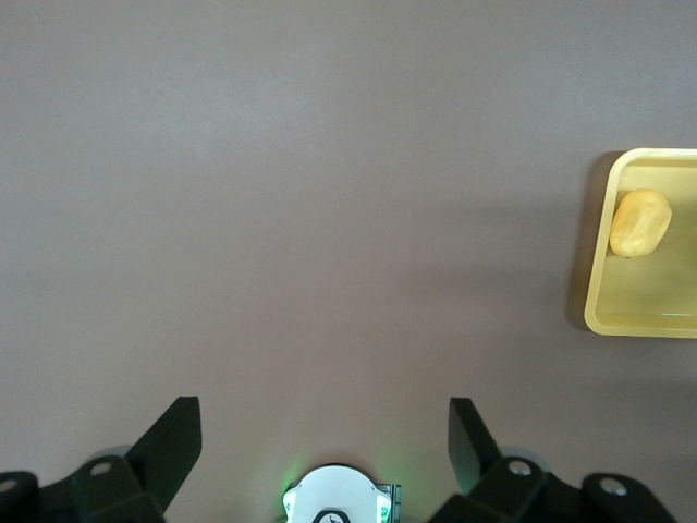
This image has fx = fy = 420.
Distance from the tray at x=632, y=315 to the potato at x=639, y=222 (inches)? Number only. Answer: 6.0
